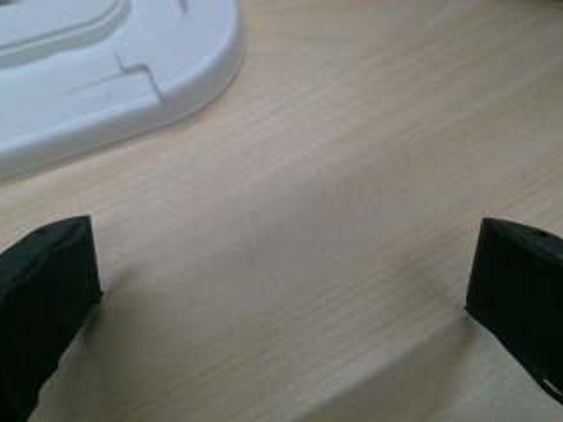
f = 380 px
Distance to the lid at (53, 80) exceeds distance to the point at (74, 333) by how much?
4.3 centimetres
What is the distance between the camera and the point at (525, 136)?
13.0 centimetres
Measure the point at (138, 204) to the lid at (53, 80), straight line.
5.1 centimetres
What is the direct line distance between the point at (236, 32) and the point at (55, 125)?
6.4 centimetres
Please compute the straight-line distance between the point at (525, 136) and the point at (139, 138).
12.4 centimetres
